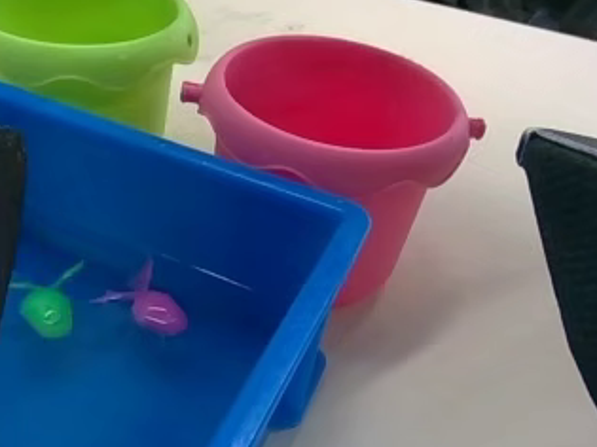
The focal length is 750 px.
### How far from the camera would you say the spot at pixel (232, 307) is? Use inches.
11.3 inches

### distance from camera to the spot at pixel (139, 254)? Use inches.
11.5 inches

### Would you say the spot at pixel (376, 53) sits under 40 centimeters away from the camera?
Yep

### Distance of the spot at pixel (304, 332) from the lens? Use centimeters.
21.0 centimeters

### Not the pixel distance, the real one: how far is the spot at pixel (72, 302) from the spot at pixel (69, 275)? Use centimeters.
1.5 centimeters

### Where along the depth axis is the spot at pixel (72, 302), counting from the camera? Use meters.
0.285 meters

